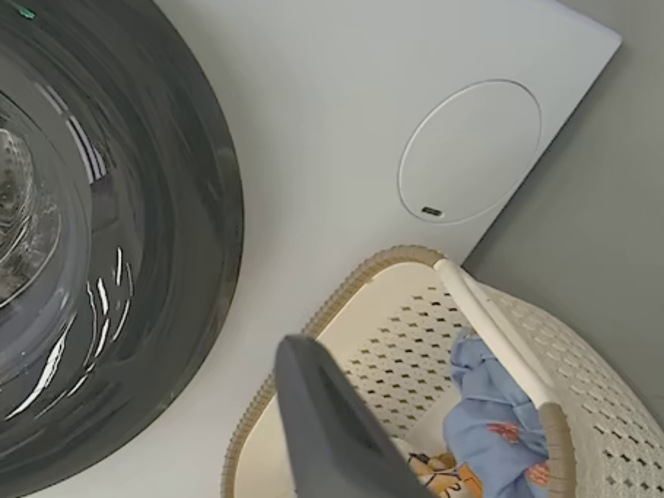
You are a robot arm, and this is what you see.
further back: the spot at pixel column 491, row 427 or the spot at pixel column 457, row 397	the spot at pixel column 457, row 397
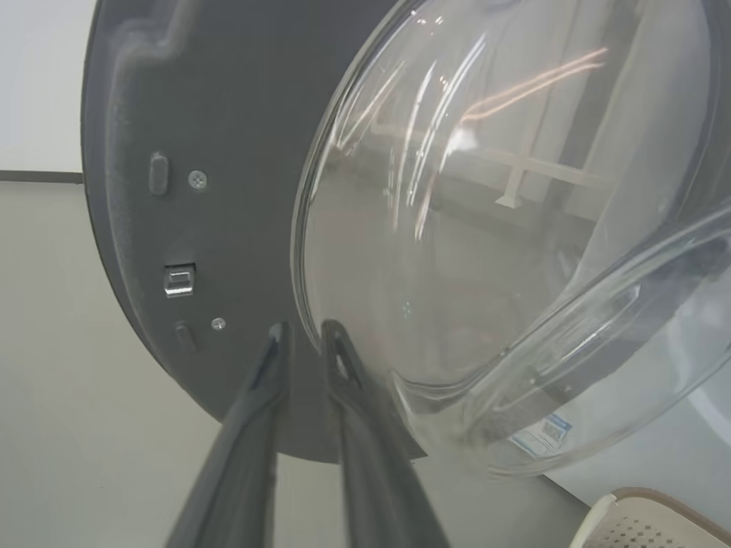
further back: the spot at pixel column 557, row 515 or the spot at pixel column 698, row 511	the spot at pixel column 557, row 515
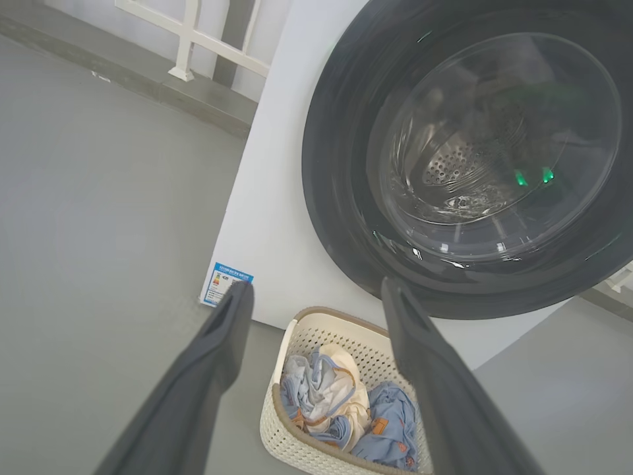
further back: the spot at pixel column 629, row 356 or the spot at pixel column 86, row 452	the spot at pixel column 629, row 356
